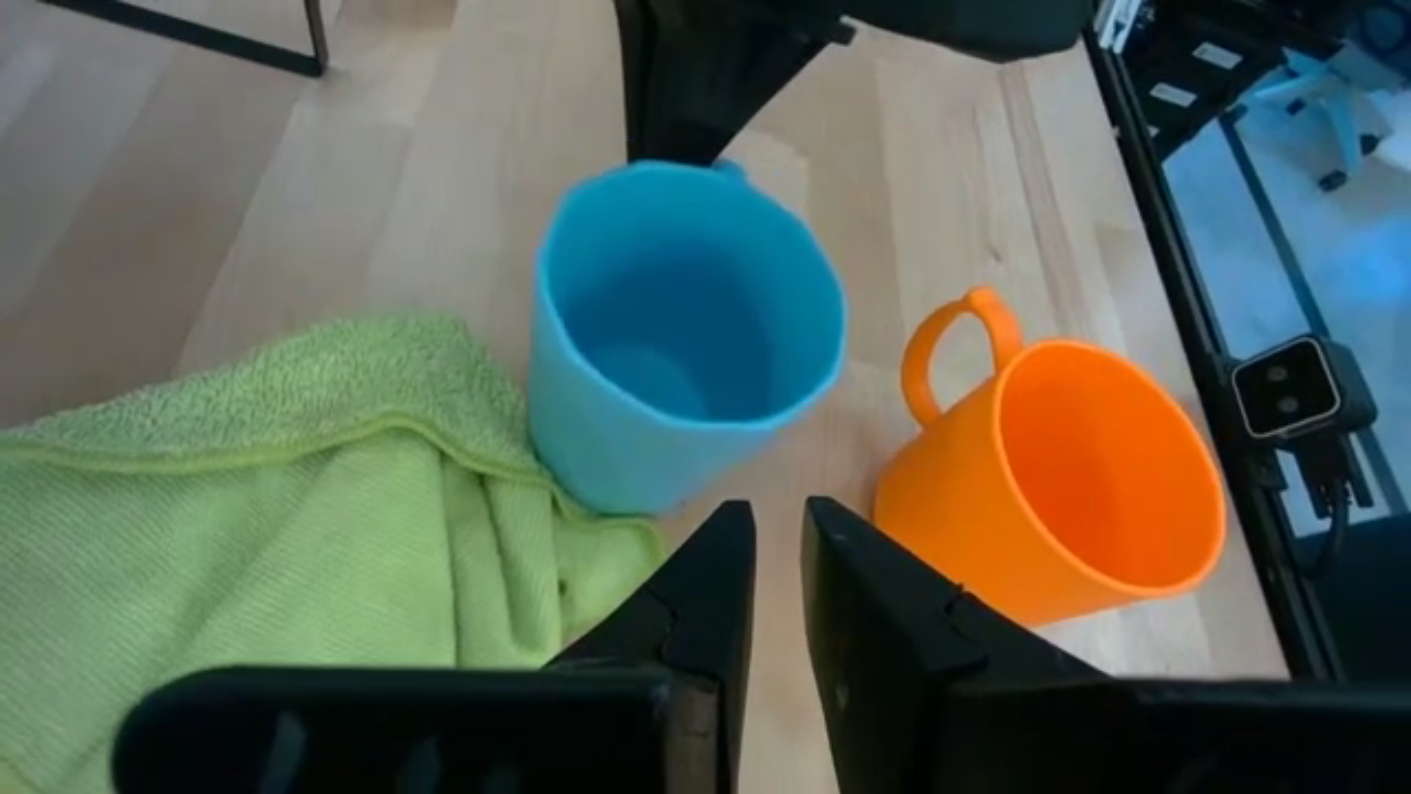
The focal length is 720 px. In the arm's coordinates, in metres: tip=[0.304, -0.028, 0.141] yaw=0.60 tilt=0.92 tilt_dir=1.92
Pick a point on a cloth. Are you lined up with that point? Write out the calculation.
Cloth: pixel (300, 510)
Where the gripper would land if lowered vertically: (608, 683)
Error right in the picture ~ -0.098 m
Error up in the picture ~ 0.039 m
Picture right, in the arm's axes = (cos(yaw), sin(yaw)) = (cos(0.60), sin(0.60)) = (0.825, 0.565)
Picture up, in the arm's axes = (-sin(yaw), cos(yaw)) = (-0.565, 0.825)
Move = error right * picture right + error up * picture up = -0.098 * (0.825, 0.565) + 0.039 * (-0.565, 0.825) = (-0.103, -0.023) m
New position = tip + move = (0.304, -0.028) + (-0.103, -0.023) = (0.201, -0.051) m
Distance to move = sqrt((-0.103)**2 + (-0.023)**2) = 0.106 m
Lined up (within 0.02 m)? 0.106 >= 0.02, so no
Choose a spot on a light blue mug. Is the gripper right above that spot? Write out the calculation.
Light blue mug: pixel (688, 296)
Where the gripper would land if lowered vertically: (608, 683)
Error right in the picture ~ 0.007 m
Error up in the picture ~ 0.111 m
Picture right, in the arm's axes = (cos(yaw), sin(yaw)) = (cos(0.60), sin(0.60)) = (0.825, 0.565)
Picture up, in the arm's axes = (-sin(yaw), cos(yaw)) = (-0.565, 0.825)
Move = error right * picture right + error up * picture up = 0.007 * (0.825, 0.565) + 0.111 * (-0.565, 0.825) = (-0.057, 0.096) m
New position = tip + move = (0.304, -0.028) + (-0.057, 0.096) = (0.247, 0.068) m
Distance to move = sqrt((-0.057)**2 + 0.096**2) = 0.112 m
Lined up (within 0.02 m)? 0.112 >= 0.02, so no
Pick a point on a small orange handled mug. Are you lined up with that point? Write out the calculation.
Small orange handled mug: pixel (1050, 497)
Where the gripper would land if lowered vertically: (608, 683)
Error right in the picture ~ 0.163 m
Error up in the picture ~ 0.070 m
Picture right, in the arm's axes = (cos(yaw), sin(yaw)) = (cos(0.60), sin(0.60)) = (0.825, 0.565)
Picture up, in the arm's axes = (-sin(yaw), cos(yaw)) = (-0.565, 0.825)
Move = error right * picture right + error up * picture up = 0.163 * (0.825, 0.565) + 0.070 * (-0.565, 0.825) = (0.095, 0.150) m
New position = tip + move = (0.304, -0.028) + (0.095, 0.150) = (0.399, 0.122) m
Distance to move = sqrt(0.095**2 + 0.150**2) = 0.178 m
Lined up (within 0.02 m)? 0.178 >= 0.02, so no
